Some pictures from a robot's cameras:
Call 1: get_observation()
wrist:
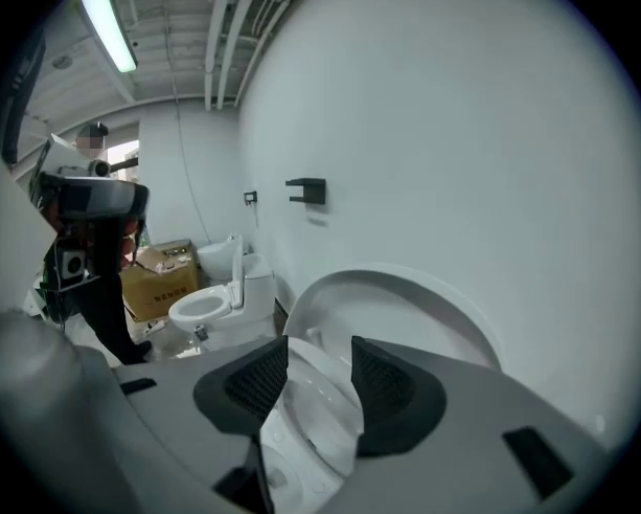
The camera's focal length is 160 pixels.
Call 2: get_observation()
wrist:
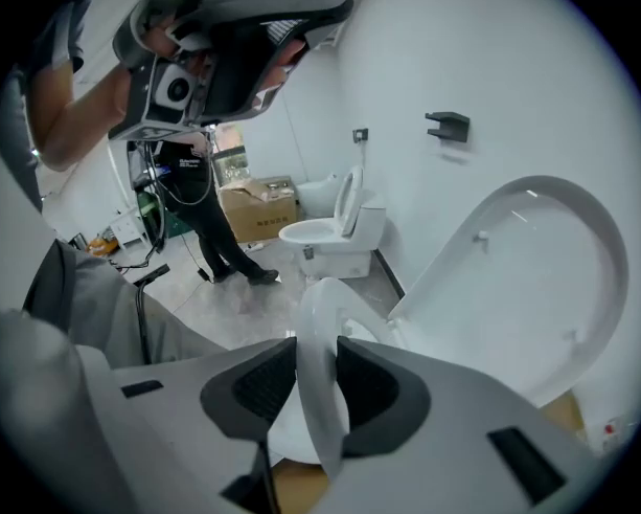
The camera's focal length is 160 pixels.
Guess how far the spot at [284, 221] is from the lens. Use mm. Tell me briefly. Somewhere near 1703mm.
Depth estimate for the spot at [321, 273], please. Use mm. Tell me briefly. 1215mm, roughly.
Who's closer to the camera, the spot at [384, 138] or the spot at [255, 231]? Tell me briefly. The spot at [384, 138].
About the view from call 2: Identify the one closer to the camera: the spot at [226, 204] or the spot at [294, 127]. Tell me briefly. The spot at [226, 204], it seems.
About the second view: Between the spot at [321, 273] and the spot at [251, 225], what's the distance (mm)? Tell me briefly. 993mm or so.
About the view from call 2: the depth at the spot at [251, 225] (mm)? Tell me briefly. Looks like 1635mm.
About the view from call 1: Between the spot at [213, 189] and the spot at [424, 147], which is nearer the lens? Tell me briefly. It's the spot at [424, 147].
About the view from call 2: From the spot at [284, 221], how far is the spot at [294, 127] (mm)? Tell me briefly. I get 1483mm.
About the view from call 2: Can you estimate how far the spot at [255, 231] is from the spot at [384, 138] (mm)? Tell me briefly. About 1514mm, straight-line.
